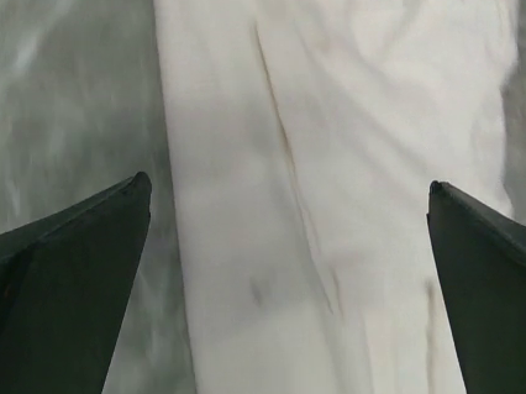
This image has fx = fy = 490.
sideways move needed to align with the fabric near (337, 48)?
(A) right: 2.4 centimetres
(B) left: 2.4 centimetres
A

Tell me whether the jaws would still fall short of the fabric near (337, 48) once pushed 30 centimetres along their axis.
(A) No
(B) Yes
A

